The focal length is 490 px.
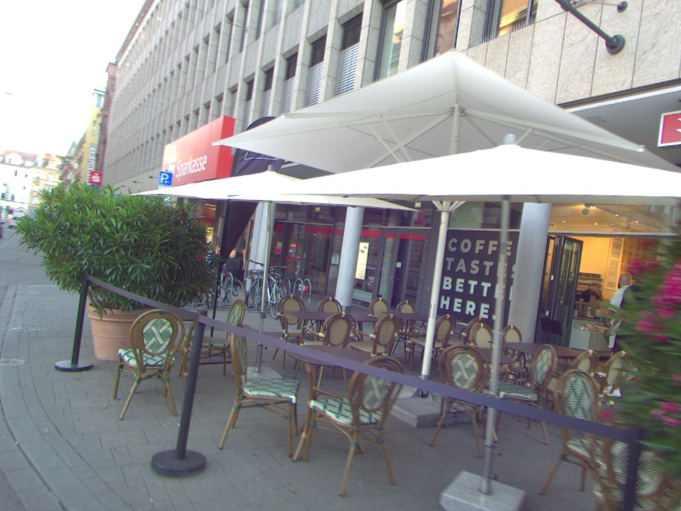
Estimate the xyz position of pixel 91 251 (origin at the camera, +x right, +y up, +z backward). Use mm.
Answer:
(-2627, 44, -5299)

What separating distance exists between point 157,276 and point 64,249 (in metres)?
0.95

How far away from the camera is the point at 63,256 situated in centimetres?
527

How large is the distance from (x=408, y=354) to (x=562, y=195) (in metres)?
6.22

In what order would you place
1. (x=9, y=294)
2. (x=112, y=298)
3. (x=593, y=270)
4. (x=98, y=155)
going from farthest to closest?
(x=98, y=155), (x=593, y=270), (x=9, y=294), (x=112, y=298)

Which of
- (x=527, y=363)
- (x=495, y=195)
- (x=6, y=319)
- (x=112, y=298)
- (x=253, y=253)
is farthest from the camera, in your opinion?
(x=253, y=253)

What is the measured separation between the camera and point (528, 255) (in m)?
7.13

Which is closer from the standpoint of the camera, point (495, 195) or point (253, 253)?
point (495, 195)

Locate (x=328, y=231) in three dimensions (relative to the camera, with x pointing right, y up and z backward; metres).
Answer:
(-0.44, 0.86, -18.35)

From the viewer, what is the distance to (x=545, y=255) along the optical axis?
7135 mm

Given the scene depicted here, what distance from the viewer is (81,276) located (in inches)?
215

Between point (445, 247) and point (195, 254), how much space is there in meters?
2.95

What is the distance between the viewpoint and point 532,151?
2.78 m

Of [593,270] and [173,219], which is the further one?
[593,270]

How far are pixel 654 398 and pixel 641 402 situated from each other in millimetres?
180

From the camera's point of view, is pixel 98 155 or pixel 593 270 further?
pixel 98 155

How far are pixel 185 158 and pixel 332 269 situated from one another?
750 centimetres

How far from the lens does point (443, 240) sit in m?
5.24

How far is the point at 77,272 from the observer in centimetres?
529

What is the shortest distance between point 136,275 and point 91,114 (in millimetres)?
71717

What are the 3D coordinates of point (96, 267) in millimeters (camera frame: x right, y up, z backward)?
(-2544, -127, -5220)

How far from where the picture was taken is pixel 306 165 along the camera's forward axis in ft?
21.3

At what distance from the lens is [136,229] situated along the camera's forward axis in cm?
564
